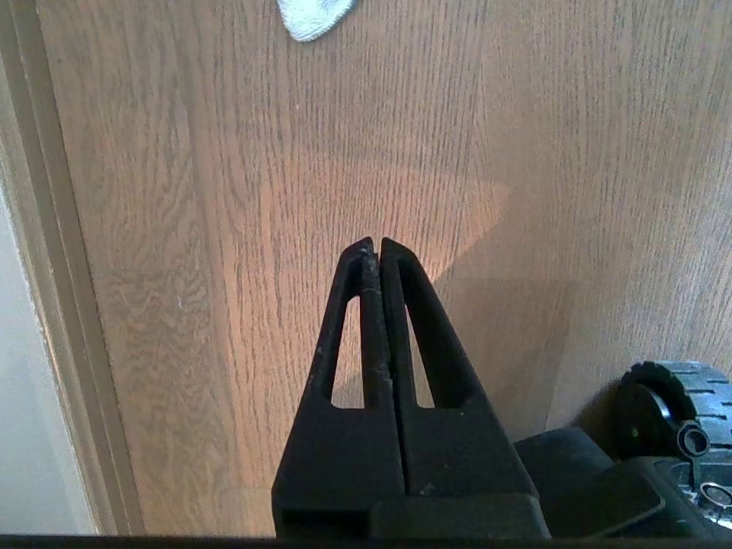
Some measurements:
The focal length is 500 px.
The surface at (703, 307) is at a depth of 54 cm.
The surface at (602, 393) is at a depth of 58 cm.
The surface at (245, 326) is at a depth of 53 cm.
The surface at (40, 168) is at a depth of 40 cm.
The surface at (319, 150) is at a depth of 46 cm.
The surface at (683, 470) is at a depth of 39 cm.
